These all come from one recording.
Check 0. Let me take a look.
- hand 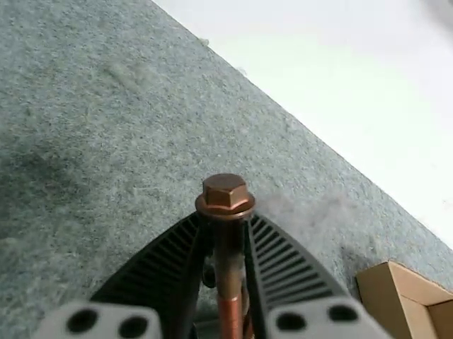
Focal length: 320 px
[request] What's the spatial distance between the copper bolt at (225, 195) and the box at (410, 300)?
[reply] 15.0 in
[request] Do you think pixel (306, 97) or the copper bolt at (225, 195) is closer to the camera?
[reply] the copper bolt at (225, 195)
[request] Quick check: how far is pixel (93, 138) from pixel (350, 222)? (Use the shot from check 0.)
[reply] 12.7 in
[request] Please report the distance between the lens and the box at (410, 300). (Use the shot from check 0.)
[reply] 15.1 in
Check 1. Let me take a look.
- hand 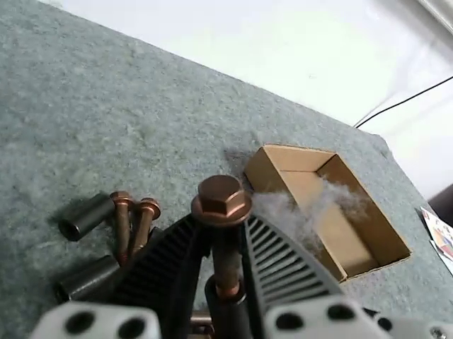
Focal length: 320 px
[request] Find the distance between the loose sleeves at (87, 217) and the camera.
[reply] 7.9 in
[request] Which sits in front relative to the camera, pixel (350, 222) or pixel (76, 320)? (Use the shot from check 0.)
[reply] pixel (76, 320)
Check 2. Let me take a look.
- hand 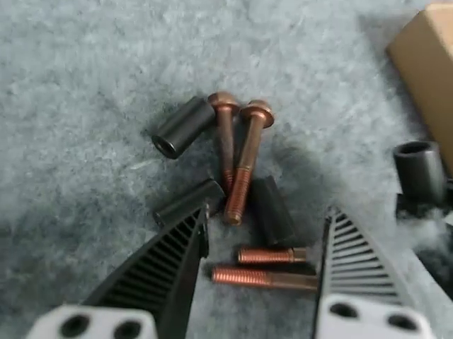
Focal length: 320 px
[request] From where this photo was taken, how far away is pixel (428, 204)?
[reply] 5.4 in
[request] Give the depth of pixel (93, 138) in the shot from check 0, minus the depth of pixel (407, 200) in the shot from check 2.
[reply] 3.3 in
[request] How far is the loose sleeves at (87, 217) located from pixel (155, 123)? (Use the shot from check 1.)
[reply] 5.9 in
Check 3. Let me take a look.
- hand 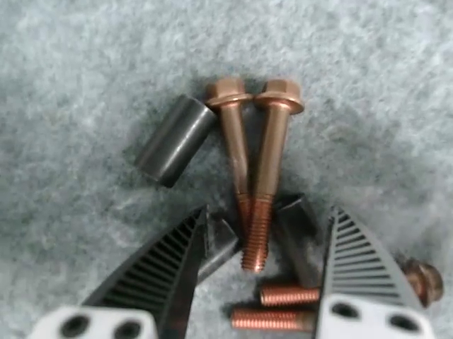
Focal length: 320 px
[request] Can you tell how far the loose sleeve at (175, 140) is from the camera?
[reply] 4.5 in
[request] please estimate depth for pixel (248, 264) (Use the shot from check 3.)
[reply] 4.7 in
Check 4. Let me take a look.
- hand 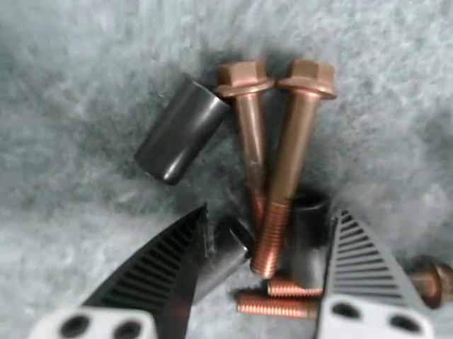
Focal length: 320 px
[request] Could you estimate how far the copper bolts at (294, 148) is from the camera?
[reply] 4.0 in
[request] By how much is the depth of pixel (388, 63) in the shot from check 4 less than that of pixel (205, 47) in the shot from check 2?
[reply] 3.8 in
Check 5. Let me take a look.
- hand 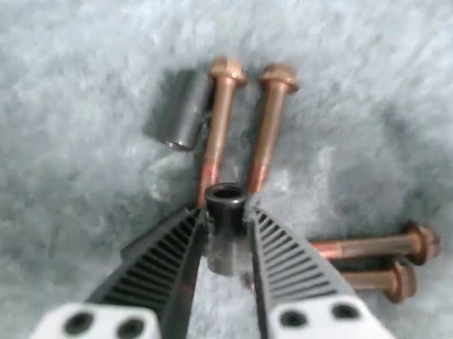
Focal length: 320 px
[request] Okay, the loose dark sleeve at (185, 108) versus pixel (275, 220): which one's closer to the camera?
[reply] pixel (275, 220)
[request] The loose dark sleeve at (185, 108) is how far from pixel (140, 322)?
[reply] 3.6 in
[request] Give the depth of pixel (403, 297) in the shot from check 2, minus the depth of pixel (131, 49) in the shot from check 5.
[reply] -3.1 in
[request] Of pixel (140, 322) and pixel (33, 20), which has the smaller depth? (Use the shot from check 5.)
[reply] pixel (140, 322)
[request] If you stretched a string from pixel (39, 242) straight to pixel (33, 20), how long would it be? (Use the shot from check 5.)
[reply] 4.0 in
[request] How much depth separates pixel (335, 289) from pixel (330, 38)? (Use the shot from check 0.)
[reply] 12.4 in
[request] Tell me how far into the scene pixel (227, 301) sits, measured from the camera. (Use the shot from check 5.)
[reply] 5.7 in
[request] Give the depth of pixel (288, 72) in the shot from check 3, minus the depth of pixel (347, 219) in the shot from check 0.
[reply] -10.8 in
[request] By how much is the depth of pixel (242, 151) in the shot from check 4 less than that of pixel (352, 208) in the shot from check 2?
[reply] 3.1 in
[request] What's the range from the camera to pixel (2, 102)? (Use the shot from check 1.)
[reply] 9.6 in
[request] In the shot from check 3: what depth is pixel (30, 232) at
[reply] 5.0 in
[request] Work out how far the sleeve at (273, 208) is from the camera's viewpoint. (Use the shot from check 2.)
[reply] 6.3 in
